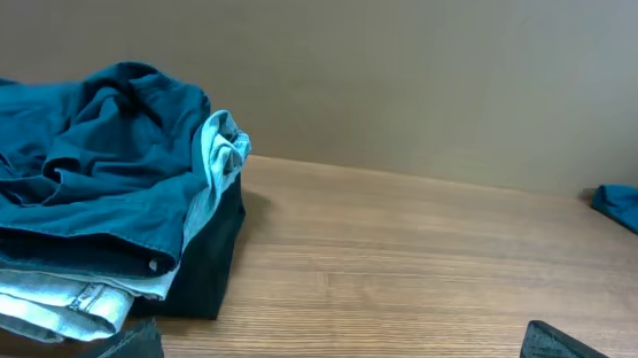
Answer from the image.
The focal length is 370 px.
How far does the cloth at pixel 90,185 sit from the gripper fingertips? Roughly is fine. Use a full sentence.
Measured from the fingertips, the cloth at pixel 90,185 is 0.25 metres away.
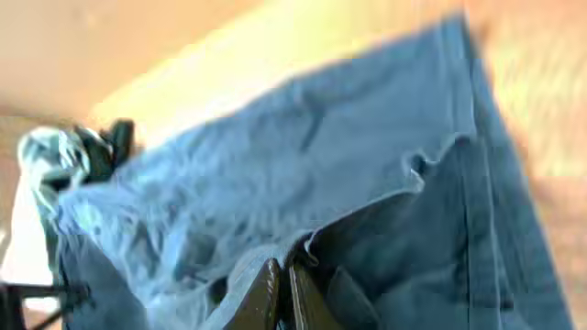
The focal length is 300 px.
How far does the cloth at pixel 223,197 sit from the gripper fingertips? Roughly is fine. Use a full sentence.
Measured from the fingertips, the cloth at pixel 223,197 is 0.19 metres away.
